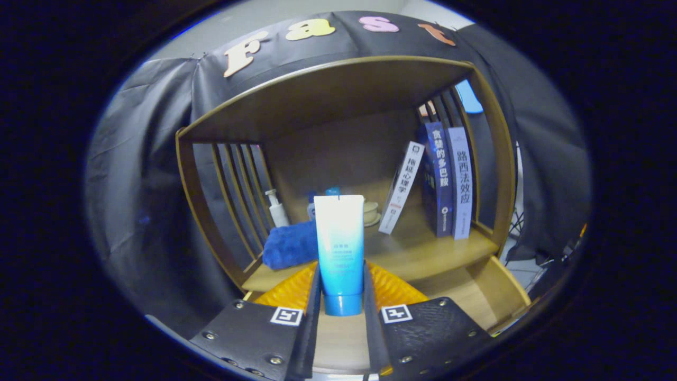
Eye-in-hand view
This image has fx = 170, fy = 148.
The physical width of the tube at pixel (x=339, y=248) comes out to 3.2 cm.
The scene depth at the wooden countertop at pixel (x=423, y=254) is 29.8 cm.
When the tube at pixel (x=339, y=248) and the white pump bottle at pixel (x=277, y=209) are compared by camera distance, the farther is the white pump bottle.
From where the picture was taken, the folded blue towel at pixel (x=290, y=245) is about 35.2 cm away.
